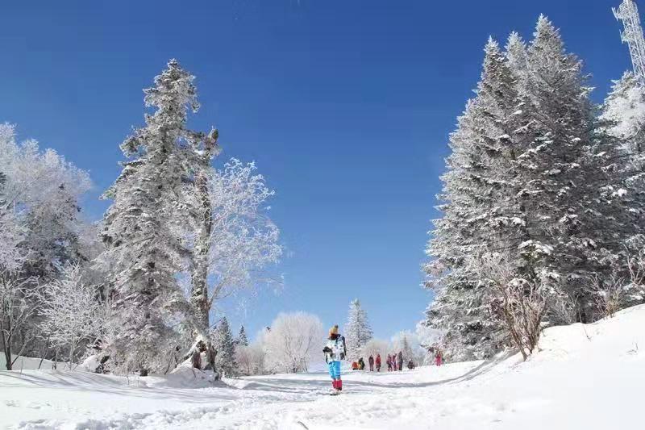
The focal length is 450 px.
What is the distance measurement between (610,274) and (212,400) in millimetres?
15887

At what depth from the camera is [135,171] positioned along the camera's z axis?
18.0 metres

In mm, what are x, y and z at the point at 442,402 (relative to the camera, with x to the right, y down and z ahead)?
(1643, 2567, 6133)

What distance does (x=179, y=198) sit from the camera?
17.8m

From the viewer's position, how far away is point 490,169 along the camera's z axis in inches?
813

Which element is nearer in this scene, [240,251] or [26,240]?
[240,251]

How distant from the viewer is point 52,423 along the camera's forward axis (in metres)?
6.68

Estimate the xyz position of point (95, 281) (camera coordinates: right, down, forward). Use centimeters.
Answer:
(-1560, 460, 3072)

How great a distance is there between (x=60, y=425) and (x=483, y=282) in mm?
14683

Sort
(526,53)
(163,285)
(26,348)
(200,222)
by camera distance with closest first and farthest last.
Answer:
(163,285), (200,222), (526,53), (26,348)

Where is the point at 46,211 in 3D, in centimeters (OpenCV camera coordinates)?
(-1754, -20, 2839)

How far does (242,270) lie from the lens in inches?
765

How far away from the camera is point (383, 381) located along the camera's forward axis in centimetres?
2167

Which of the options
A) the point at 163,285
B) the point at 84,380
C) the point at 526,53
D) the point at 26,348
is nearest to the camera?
the point at 84,380

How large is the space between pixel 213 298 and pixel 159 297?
3.95 meters

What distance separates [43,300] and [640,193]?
26690mm

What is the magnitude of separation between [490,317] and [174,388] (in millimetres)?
12093

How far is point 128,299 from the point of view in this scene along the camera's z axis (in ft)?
50.9

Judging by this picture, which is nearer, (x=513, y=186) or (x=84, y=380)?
(x=84, y=380)

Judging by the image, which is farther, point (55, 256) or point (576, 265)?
point (55, 256)

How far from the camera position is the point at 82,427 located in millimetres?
6703

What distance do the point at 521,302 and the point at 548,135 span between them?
9.72 meters

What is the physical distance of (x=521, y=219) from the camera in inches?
708
